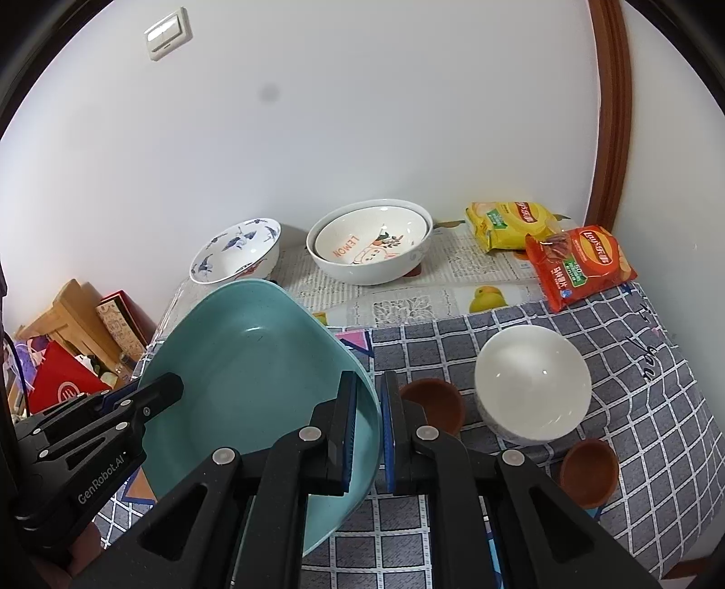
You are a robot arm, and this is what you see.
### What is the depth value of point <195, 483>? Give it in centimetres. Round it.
I'd estimate 5 centimetres.

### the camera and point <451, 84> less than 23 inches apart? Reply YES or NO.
YES.

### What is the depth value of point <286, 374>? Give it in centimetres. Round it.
Maybe 14 centimetres.

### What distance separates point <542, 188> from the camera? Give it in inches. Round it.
About 18 inches from the camera.

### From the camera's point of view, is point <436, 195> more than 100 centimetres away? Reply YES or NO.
NO.

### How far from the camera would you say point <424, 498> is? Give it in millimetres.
About 209 millimetres.

